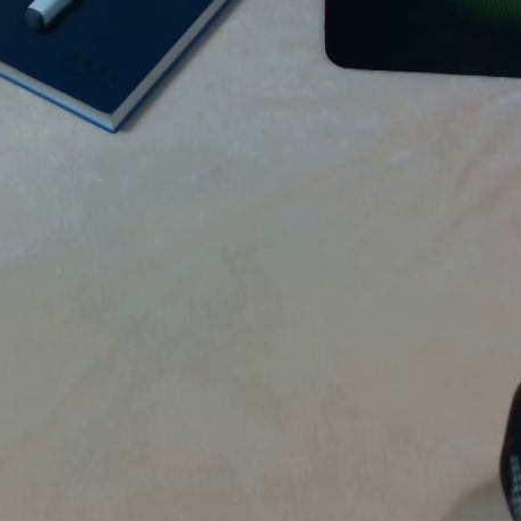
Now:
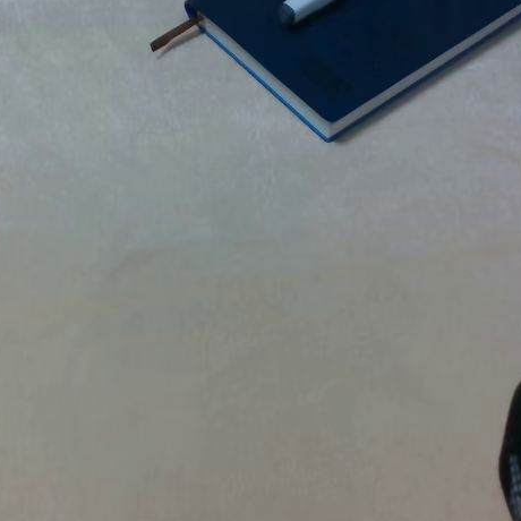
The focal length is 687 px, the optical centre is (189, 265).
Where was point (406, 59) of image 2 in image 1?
[163, 35]
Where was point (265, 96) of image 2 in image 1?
[40, 104]
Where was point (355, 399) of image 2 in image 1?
[206, 371]
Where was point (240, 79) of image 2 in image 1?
[10, 94]
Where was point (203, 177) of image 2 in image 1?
out of view
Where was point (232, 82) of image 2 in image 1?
[2, 98]
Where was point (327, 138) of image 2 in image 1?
[113, 129]
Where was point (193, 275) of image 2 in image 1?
[17, 303]
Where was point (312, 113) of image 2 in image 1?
[90, 109]
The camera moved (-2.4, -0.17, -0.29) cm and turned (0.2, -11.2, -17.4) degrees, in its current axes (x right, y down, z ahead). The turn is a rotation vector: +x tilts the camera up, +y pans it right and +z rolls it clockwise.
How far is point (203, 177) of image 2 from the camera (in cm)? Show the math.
In image 1: out of view, so can't triangulate
Depth by eye ≈ 42.2 cm
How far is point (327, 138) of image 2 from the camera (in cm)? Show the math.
In image 1: (113, 129)
Lens distortion: small
Corrected for the turn = (113, 129) rotated by (-0.2, 11.2, 17.4) degrees = (290, 135)
Shift in x = 290 − 327 = -37 px
Pixels from centre = 290 − 189 = 101 px
Depth = (focal length × move right − pixels from centre × move ahead) / shift = (687 × (-2.4) − 101 × (-0.29)) / (-37) = (-1648.8 − (-29.29)) / (-37) = -1619.51 / (-37) = 43.8 cm
